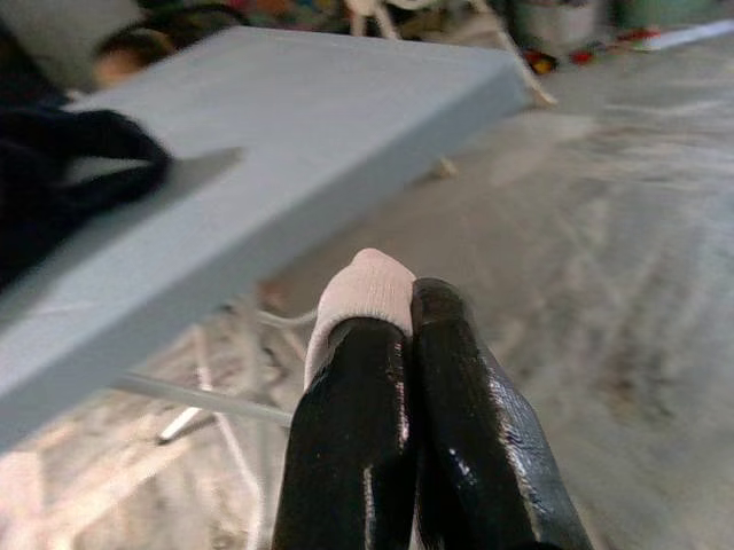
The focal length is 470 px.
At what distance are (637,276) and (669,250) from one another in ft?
0.346

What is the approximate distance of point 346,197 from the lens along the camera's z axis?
0.372 m

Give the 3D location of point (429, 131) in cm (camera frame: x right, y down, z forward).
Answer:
(4.9, -12.1, 39.0)

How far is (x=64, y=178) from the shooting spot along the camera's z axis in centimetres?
40.4

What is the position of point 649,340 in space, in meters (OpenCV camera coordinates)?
(0.552, 0.135, 0.906)

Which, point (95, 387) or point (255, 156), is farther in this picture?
point (255, 156)

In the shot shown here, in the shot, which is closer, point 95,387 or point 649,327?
point 95,387

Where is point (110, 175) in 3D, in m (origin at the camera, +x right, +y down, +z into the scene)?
(-0.237, -0.089, 0.415)

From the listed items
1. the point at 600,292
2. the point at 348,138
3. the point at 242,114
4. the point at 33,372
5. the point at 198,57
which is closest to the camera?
the point at 33,372

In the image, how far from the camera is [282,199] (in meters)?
0.357

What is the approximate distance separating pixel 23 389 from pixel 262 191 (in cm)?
21.6

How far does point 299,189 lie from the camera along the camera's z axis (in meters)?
0.359

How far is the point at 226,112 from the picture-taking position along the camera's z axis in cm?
54.2

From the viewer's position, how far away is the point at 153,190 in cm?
43.7

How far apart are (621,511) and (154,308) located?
32.12 inches

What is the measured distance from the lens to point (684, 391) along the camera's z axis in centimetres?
83.6

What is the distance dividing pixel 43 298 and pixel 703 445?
97.6 cm

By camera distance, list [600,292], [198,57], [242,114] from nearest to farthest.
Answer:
[242,114] → [198,57] → [600,292]

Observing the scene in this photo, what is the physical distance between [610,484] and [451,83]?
2.432 ft

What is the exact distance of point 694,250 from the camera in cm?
101.0

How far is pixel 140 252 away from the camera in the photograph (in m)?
0.367

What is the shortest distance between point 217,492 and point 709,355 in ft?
3.327
